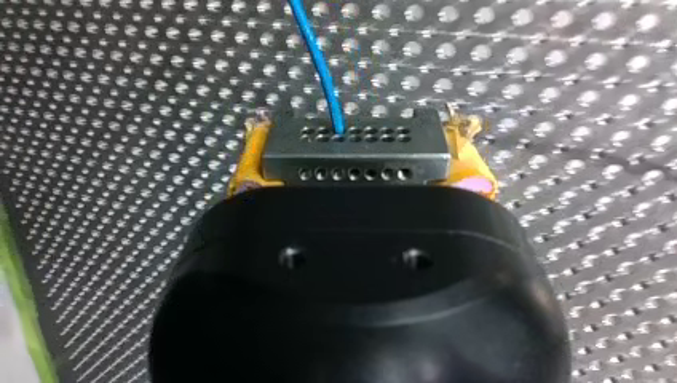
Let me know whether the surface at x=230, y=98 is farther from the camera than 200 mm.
Yes.
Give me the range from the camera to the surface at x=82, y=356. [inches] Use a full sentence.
In this image, the depth of the surface at x=82, y=356 is roughly 24 in.
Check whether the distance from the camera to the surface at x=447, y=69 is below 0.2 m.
No.
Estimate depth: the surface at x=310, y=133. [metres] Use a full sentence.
The depth of the surface at x=310, y=133 is 0.13 m.
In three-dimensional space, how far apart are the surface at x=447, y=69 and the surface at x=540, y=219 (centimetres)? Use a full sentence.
The vector from the surface at x=447, y=69 to the surface at x=540, y=219 has a length of 11 cm.
